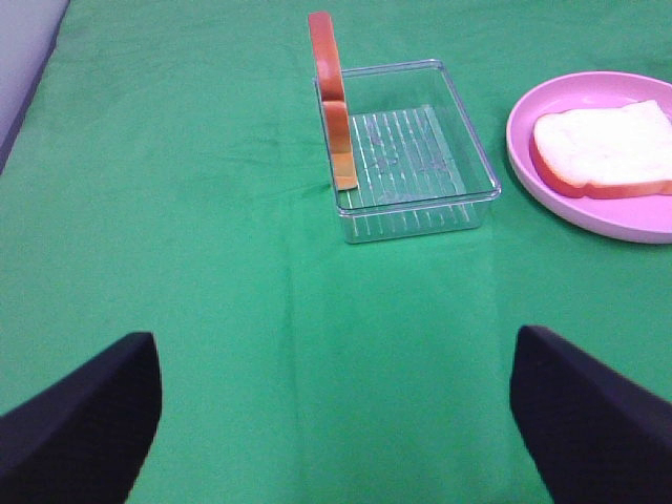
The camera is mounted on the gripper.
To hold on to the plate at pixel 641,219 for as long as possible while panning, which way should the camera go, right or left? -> right
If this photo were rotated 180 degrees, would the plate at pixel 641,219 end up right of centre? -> no
